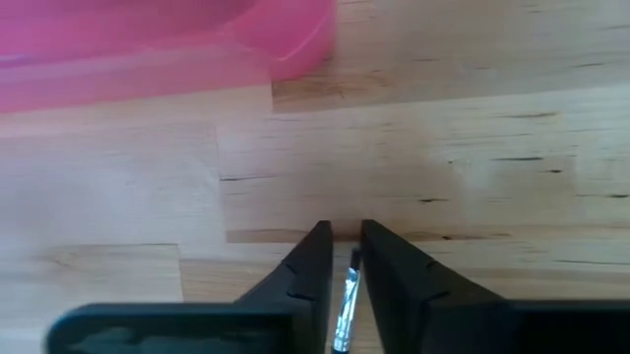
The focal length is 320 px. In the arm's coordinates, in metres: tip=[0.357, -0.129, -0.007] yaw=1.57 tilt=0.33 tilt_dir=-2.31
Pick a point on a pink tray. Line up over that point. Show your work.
Pink tray: pixel (148, 49)
Where the gripper would land: (353, 228)
Offset right in the picture ≈ -0.076 m
Offset up in the picture ≈ 0.064 m
Picture right, in the arm's axes = (cos(yaw), sin(yaw)) = (cos(1.57), sin(1.57)) = (0.001, 1.000)
Picture up, in the arm's axes = (-sin(yaw), cos(yaw)) = (-1.000, 0.001)
Move = offset right × picture right + offset up × picture up = -0.076 × (0.001, 1.000) + 0.064 × (-1.000, 0.001) = (-0.064, -0.076) m
Goal = tip + move = (0.357, -0.129) + (-0.064, -0.076) = (0.293, -0.205) m
Length of the move = √((-0.064)² + (-0.076)²) = 0.099 m
Already lined up (within 0.02 m)? 0.099 ≥ 0.02, so no
